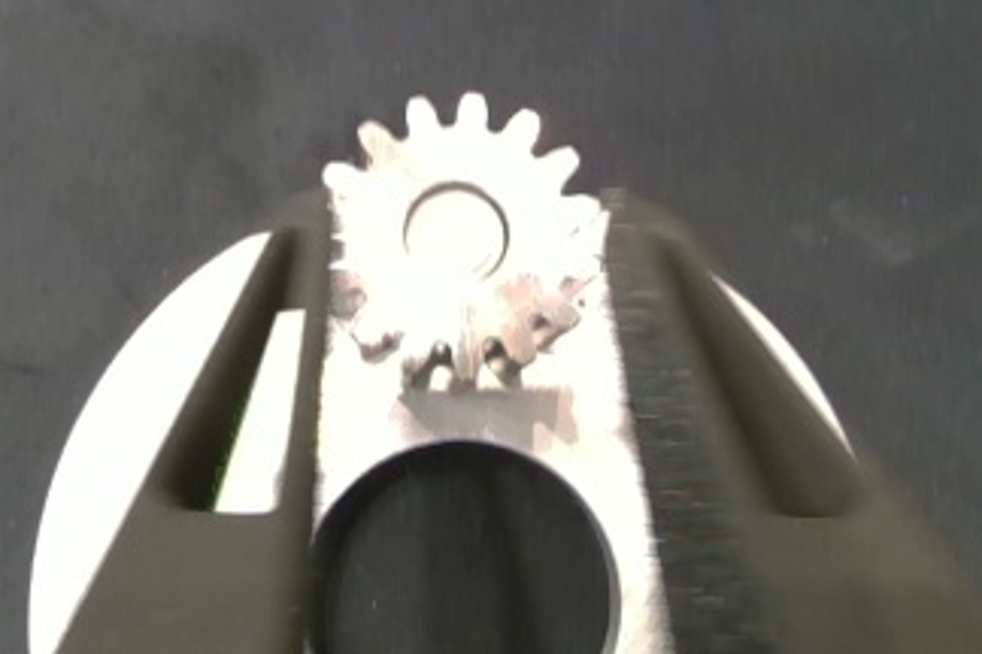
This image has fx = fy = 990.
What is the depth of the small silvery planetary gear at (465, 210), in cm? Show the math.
True size ≈ 3.6 cm
Edges: (458, 104), (477, 382)
Size in pixels = √((477 − 458)² + (382 − 104)²) = 279 px
Depth = focal length × true size ÷ size in pixels = 990 × 3.6 ÷ 279 = 12.8 cm
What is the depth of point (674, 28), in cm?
19.1
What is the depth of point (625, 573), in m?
0.163
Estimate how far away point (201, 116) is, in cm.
18.6
